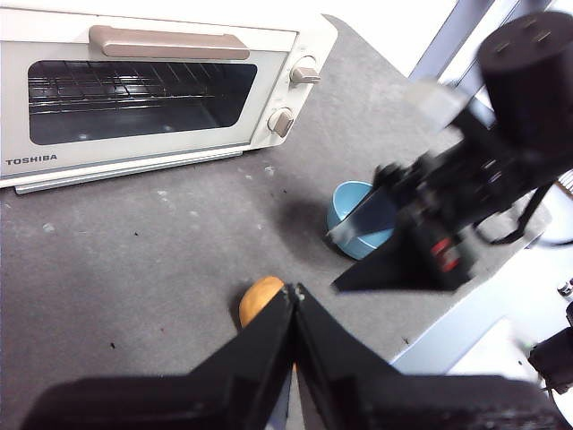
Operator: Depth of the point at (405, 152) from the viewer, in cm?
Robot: 79.1
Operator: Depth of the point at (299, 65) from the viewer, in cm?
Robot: 47.8
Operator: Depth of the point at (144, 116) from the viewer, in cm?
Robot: 41.0
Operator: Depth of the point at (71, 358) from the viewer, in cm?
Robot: 32.9
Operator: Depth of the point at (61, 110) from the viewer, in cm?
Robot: 35.0
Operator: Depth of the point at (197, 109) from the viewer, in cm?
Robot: 44.8
